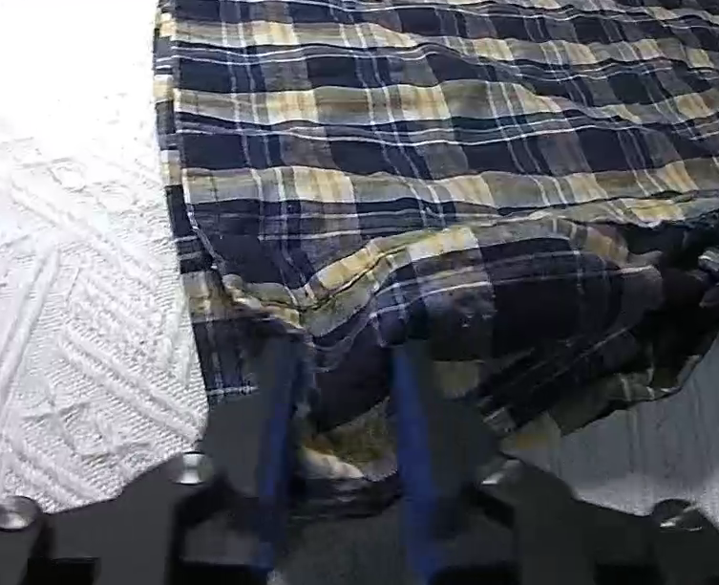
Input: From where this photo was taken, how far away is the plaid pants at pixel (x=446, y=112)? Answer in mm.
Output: The camera is 204 millimeters from the plaid pants at pixel (x=446, y=112).
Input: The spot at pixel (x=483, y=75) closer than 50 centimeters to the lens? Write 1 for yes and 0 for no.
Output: 1
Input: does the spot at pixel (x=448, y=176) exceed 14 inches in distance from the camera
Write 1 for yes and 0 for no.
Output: 0
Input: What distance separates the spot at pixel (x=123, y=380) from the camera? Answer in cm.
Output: Estimated at 13.5 centimeters.
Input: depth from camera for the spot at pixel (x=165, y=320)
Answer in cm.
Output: Close to 14.7 centimeters.
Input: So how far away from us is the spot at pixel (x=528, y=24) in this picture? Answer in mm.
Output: It's about 249 millimeters away.
